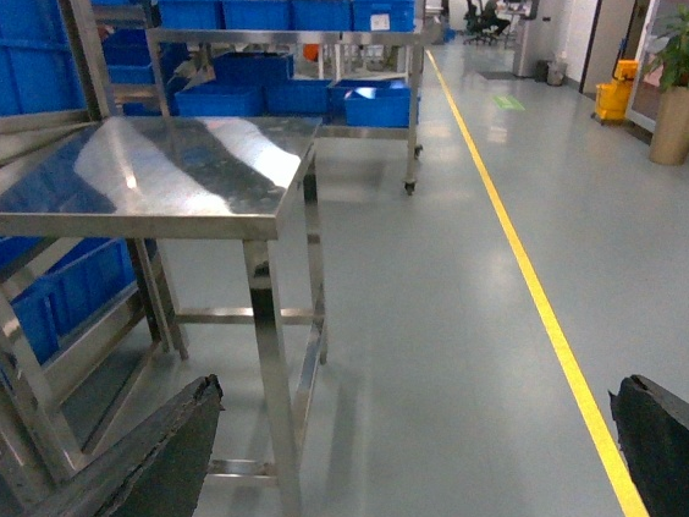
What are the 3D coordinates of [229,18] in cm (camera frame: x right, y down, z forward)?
(-61.7, -128.5, 271.4)

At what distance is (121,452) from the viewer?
76 mm

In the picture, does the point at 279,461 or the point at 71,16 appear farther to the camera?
the point at 71,16

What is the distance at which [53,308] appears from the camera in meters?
1.248

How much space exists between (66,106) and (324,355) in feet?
3.240

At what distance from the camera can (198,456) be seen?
90 millimetres

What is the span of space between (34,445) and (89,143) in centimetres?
63.0

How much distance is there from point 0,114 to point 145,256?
0.493m

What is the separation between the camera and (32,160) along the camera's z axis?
0.973 m

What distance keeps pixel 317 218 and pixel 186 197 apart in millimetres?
569

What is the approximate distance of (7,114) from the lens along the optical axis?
3.534 feet

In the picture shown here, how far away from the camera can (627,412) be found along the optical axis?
0.303 ft

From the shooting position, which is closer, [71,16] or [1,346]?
[1,346]

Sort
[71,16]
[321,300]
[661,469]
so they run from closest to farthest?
1. [661,469]
2. [71,16]
3. [321,300]

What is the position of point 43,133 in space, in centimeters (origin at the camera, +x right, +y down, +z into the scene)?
(-62.8, -26.0, 106.6)

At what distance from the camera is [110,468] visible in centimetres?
7.3

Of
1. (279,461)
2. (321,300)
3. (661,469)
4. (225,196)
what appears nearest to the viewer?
(661,469)

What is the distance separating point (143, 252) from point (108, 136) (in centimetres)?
39.4

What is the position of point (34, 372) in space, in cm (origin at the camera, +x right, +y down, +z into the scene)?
(-57.5, 21.3, 93.0)

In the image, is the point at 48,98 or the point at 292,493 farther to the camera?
the point at 48,98

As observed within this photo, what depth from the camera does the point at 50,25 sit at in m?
1.181

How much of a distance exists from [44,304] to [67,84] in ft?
1.768

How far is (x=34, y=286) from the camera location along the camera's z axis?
1.182 m
